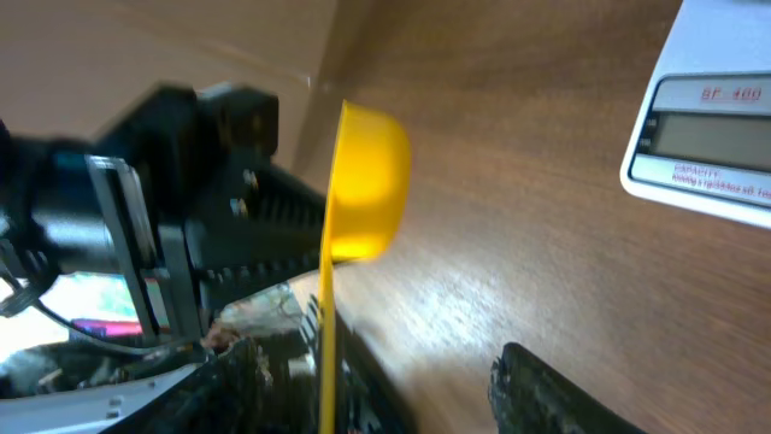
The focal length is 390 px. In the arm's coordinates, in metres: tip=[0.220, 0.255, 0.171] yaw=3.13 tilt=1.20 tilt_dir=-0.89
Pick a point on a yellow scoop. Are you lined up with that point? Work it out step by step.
Yellow scoop: at (370, 166)
Where the gripper would land if it went straight down: (709, 366)
Gap right in the image ≈ -0.026 m
Gap up in the image ≈ 0.068 m
Image right, in the arm's axes = (cos(yaw), sin(yaw)) = (cos(3.13), sin(3.13)) = (-1.000, 0.012)
Image up, in the arm's axes = (-sin(yaw), cos(yaw)) = (-0.012, -1.000)
Move = gap right * image right + gap up * image up = -0.026 * (-1.000, 0.012) + 0.068 * (-0.012, -1.000) = (0.025, -0.068) m
New position = tip + move = (0.220, 0.255) + (0.025, -0.068) = (0.245, 0.187) m
Distance to move = sqrt(0.025^2 + (-0.068)^2) = 0.072 m
Lined up (within 0.02 m)? 0.072 >= 0.02, so no
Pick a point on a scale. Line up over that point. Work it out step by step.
Scale: at (696, 158)
Where the gripper would land if it went straight down: (709, 366)
Gap right in the image ≈ 0.025 m, after correcting for the viewing angle (in raw pixels, the point is left of the landing spot)
Gap up in the image ≈ 0.094 m
Image right, in the arm's axes = (cos(yaw), sin(yaw)) = (cos(3.13), sin(3.13)) = (-1.000, 0.012)
Image up, in the arm's axes = (-sin(yaw), cos(yaw)) = (-0.012, -1.000)
Move = gap right * image right + gap up * image up = 0.025 * (-1.000, 0.012) + 0.094 * (-0.012, -1.000) = (-0.026, -0.094) m
New position = tip + move = (0.220, 0.255) + (-0.026, -0.094) = (0.194, 0.161) m
Distance to move = sqrt((-0.026)^2 + (-0.094)^2) = 0.098 m
Lined up already (within 0.02 m)? 0.098 >= 0.02, so no
